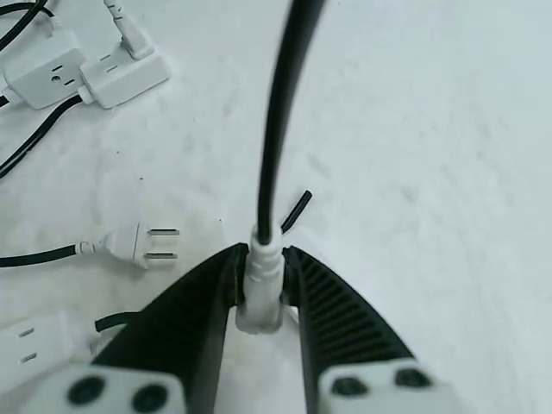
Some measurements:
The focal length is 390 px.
**Find which of the spot at pixel (375, 22) and the plug at (259, 297) lies farther from the camera.**
The spot at pixel (375, 22)

**Find which of the spot at pixel (344, 255) and the spot at pixel (369, 34) lies farther from the camera.**
The spot at pixel (369, 34)

**Find which of the spot at pixel (488, 328) and the spot at pixel (182, 141) lies farther from the camera.**
The spot at pixel (182, 141)

**Depth reading at the spot at pixel (146, 90)?**
About 9.7 inches

**Can you tell how far the spot at pixel (475, 63) is from the camera?**
About 9.0 inches

